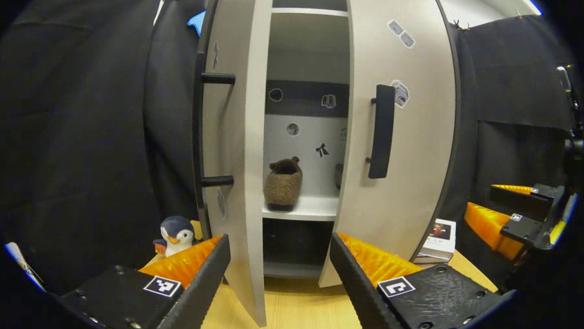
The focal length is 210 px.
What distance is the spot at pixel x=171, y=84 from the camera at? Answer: Its depth is about 80.7 cm.
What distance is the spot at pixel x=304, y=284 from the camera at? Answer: Its depth is about 49.3 cm.
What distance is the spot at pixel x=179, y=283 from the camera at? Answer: Its depth is about 7.3 cm.
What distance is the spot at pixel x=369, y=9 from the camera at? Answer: Its depth is about 21.7 cm.
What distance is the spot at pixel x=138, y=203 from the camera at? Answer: Its depth is about 76.4 cm.
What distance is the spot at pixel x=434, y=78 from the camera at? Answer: Its depth is about 26.3 cm.
